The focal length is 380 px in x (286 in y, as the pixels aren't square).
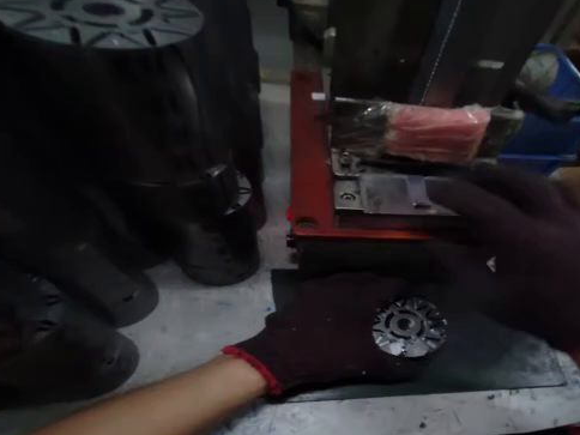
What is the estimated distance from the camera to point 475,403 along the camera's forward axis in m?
0.260

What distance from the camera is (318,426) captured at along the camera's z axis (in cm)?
25.3

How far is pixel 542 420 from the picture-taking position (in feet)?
0.801

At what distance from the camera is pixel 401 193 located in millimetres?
286

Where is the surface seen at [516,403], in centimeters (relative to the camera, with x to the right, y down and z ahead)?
(19.8, 21.1, 25.9)

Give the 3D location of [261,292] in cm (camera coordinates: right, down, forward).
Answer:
(-2.9, 9.3, 36.2)

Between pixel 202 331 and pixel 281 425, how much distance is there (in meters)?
0.127

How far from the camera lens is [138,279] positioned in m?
0.330

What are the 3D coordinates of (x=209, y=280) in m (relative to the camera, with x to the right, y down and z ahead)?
(-0.074, 0.078, 0.361)

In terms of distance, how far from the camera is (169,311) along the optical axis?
34.5cm

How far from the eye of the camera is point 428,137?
27.0 centimetres

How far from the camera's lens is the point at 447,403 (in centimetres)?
26.0

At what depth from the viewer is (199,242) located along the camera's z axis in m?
0.305
